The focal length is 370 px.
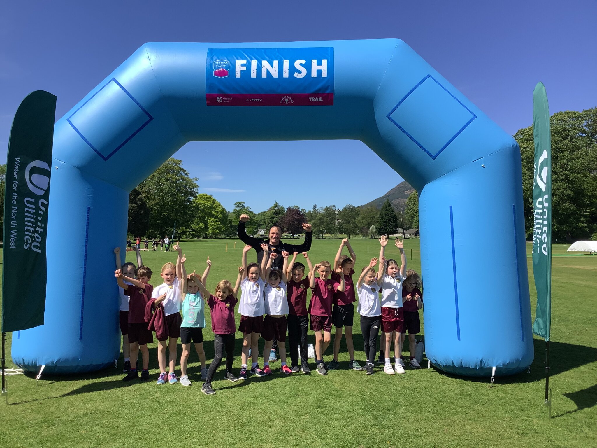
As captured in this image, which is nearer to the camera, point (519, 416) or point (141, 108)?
point (519, 416)

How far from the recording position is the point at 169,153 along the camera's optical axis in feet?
18.8

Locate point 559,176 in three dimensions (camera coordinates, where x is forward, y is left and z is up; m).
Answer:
(39.44, -28.15, 5.17)

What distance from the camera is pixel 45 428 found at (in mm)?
3652

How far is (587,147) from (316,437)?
171 ft

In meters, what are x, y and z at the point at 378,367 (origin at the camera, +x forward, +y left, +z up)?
(5.36, -1.17, -2.10)

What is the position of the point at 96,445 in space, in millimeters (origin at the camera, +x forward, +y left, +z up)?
(3342, 1843, -2024)

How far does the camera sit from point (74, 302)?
481cm

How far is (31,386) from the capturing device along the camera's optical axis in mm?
4641

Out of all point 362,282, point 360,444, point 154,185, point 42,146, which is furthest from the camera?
point 154,185

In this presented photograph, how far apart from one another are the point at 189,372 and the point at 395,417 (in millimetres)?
2926

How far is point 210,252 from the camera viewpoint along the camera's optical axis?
91.5ft

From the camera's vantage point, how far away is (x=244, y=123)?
538 cm

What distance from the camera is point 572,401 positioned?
4.25 m

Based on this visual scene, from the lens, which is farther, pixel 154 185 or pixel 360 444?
pixel 154 185

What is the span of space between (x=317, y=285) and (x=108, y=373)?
3168 mm

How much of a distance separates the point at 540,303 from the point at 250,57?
4869 millimetres

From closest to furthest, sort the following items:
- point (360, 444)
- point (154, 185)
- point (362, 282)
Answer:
point (360, 444) < point (362, 282) < point (154, 185)

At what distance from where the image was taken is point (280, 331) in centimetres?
509

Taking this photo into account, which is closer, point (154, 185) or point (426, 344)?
point (426, 344)

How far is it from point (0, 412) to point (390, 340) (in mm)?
4748

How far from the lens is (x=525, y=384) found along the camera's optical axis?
4.69 meters

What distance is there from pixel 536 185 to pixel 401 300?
2.27 m
